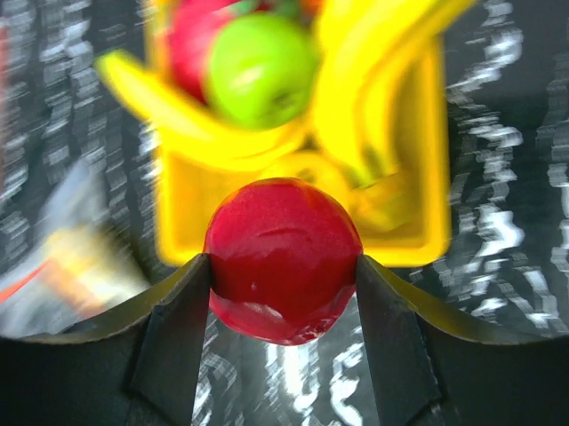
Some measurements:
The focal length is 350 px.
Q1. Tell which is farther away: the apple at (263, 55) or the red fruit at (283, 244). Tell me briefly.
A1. The apple.

